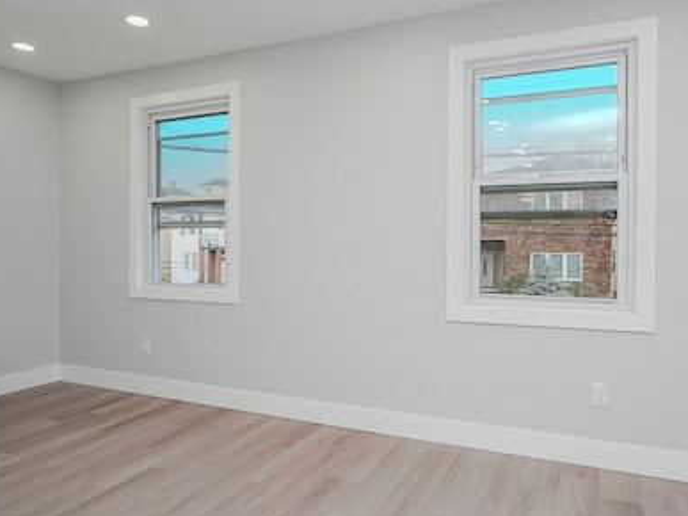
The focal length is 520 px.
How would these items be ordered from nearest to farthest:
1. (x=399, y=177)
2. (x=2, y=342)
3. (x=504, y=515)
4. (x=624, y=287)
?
(x=504, y=515) → (x=624, y=287) → (x=399, y=177) → (x=2, y=342)

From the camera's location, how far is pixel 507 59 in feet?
9.42

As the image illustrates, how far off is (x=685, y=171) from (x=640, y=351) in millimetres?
914

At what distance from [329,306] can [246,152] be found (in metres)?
1.25

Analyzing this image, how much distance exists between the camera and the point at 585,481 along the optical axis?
250 cm

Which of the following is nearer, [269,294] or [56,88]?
[269,294]

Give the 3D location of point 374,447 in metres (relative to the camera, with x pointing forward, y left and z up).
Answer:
(3.00, -0.18, -1.09)

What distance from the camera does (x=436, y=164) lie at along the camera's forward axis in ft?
9.91

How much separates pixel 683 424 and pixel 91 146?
456 cm

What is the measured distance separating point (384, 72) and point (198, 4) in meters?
1.13

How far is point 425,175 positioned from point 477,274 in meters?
0.67

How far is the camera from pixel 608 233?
273 centimetres

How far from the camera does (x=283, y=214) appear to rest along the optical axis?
3.55 m

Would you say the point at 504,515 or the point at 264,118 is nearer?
the point at 504,515

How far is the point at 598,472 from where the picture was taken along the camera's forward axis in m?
2.58

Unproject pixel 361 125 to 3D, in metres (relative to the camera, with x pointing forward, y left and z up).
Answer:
(3.26, -0.12, 0.84)

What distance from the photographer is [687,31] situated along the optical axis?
2.41 meters

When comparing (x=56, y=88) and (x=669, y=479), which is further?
(x=56, y=88)

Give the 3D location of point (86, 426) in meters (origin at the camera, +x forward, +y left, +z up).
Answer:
(3.45, 1.64, -1.07)

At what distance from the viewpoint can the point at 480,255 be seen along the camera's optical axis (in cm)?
305

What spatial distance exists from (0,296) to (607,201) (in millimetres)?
4356

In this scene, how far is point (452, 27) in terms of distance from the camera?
297cm

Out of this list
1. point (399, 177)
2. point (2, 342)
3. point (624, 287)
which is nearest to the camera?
point (624, 287)
